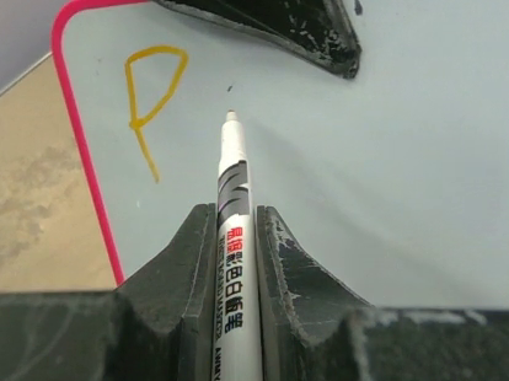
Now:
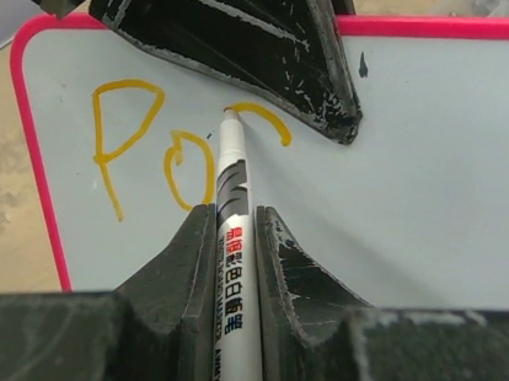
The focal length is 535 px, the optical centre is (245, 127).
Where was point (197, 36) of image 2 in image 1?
moved
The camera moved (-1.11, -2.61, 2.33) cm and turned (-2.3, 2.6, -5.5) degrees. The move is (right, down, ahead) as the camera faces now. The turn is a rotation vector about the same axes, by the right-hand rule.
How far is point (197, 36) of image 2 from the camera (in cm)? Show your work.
Same point in image 1: it moved, so can't triangulate
Depth by eye ≈ 15.9 cm
